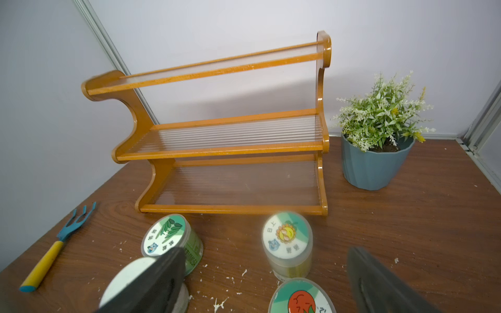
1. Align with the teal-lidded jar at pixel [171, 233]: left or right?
left
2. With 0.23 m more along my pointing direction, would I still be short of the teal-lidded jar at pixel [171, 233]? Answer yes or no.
no
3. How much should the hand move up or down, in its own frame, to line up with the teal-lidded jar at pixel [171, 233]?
0.177 m down
